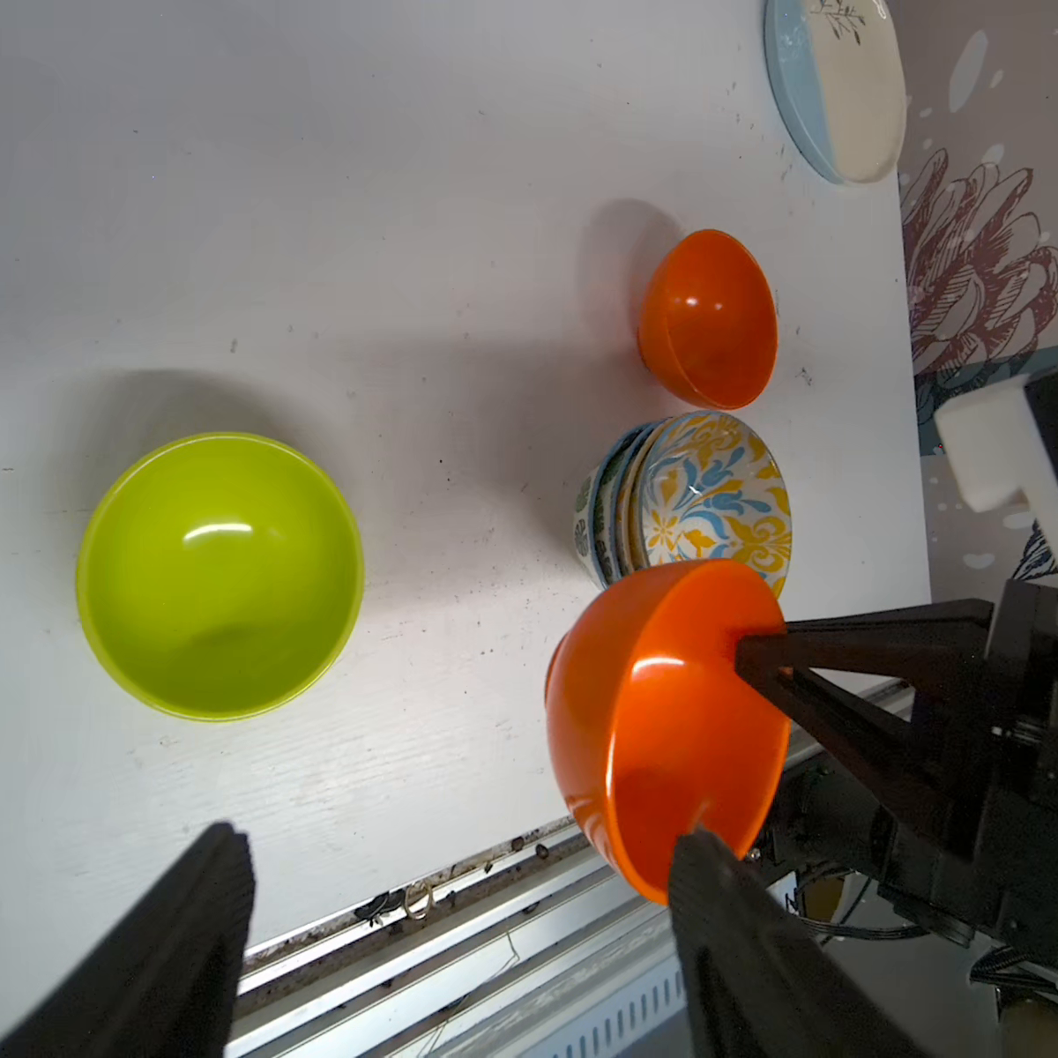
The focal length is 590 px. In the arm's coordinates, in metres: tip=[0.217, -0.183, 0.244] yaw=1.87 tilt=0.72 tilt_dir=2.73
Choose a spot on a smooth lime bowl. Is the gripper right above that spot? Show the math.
Smooth lime bowl: pixel (221, 560)
Spot straight below the gripper: (250, 659)
Error right in the picture ~ -0.011 m
Error up in the picture ~ 0.042 m
Picture right, in the arm's axes = (cos(yaw), sin(yaw)) = (cos(1.87), sin(1.87)) = (-0.295, 0.956)
Picture up, in the arm's axes = (-sin(yaw), cos(yaw)) = (-0.956, -0.295)
Move = error right * picture right + error up * picture up = -0.011 * (-0.295, 0.956) + 0.042 * (-0.956, -0.295) = (-0.037, -0.023) m
New position = tip + move = (0.217, -0.183) + (-0.037, -0.023) = (0.180, -0.206) m
Length of the move = sqrt((-0.037)**2 + (-0.023)**2) = 0.044 m
Lined up (within 0.02 m)? 0.044 >= 0.02, so no
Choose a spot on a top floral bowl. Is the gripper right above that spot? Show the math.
Top floral bowl: pixel (709, 487)
Spot straight below the gripper: (250, 659)
Error right in the picture ~ 0.253 m
Error up in the picture ~ 0.080 m
Picture right, in the arm's axes = (cos(yaw), sin(yaw)) = (cos(1.87), sin(1.87)) = (-0.295, 0.956)
Picture up, in the arm's axes = (-sin(yaw), cos(yaw)) = (-0.956, -0.295)
Move = error right * picture right + error up * picture up = 0.253 * (-0.295, 0.956) + 0.080 * (-0.956, -0.295) = (-0.151, 0.218) m
New position = tip + move = (0.217, -0.183) + (-0.151, 0.218) = (0.066, 0.035) m
Length of the move = sqrt((-0.151)**2 + 0.218**2) = 0.265 m
Lined up (within 0.02 m)? 0.265 >= 0.02, so no
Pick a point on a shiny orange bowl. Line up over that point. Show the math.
Shiny orange bowl: pixel (709, 310)
Spot straight below the gripper: (250, 659)
Error right in the picture ~ 0.309 m
Error up in the picture ~ 0.206 m
Picture right, in the arm's axes = (cos(yaw), sin(yaw)) = (cos(1.87), sin(1.87)) = (-0.295, 0.956)
Picture up, in the arm's axes = (-sin(yaw), cos(yaw)) = (-0.956, -0.295)
Move = error right * picture right + error up * picture up = 0.309 * (-0.295, 0.956) + 0.206 * (-0.956, -0.295) = (-0.288, 0.235) m
New position = tip + move = (0.217, -0.183) + (-0.288, 0.235) = (-0.071, 0.052) m
Length of the move = sqrt((-0.288)**2 + 0.235**2) = 0.372 m
Lined up to begin with (within 0.02 m)? 0.372 >= 0.02, so no
